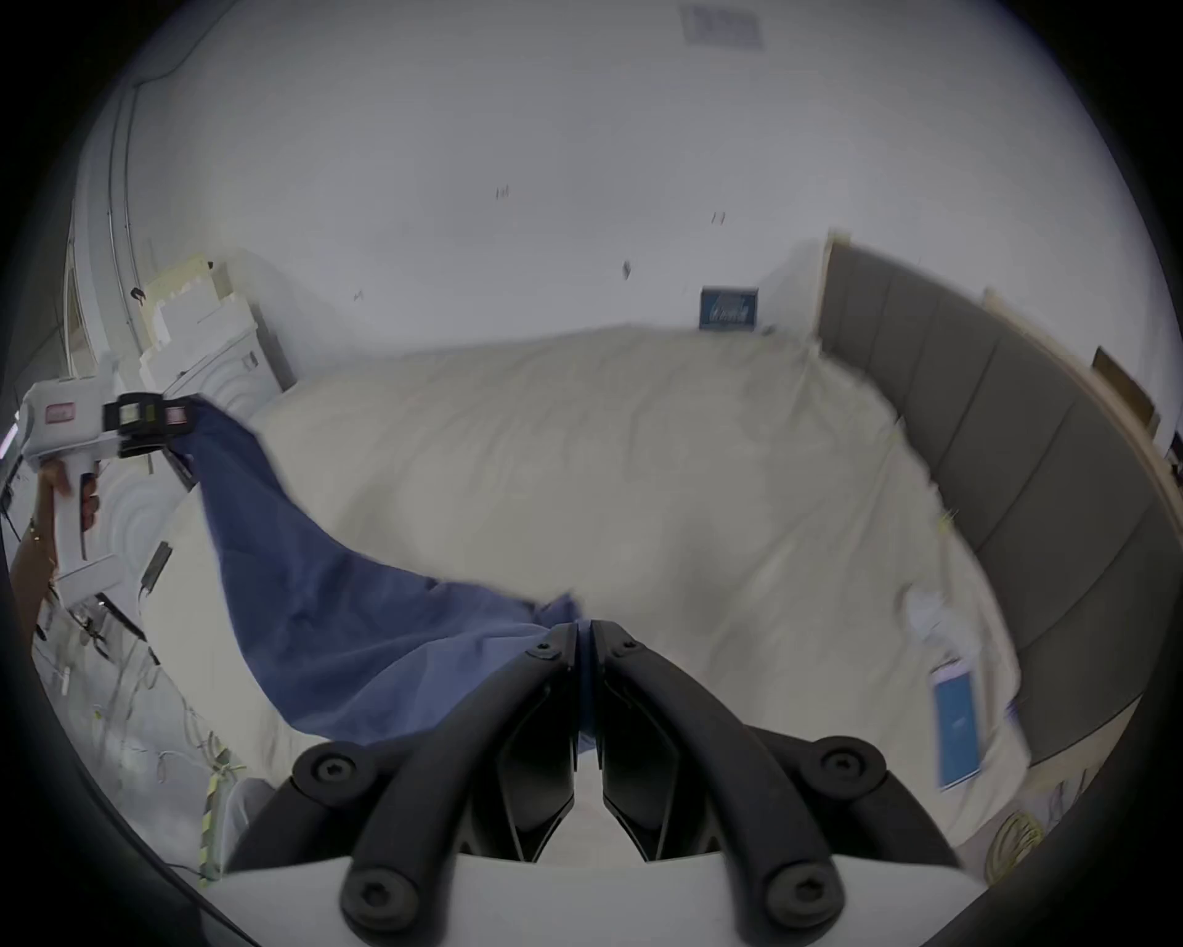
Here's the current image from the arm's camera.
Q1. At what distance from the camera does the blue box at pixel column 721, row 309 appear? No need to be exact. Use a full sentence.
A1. From where the picture was taken, the blue box at pixel column 721, row 309 is about 95 centimetres away.

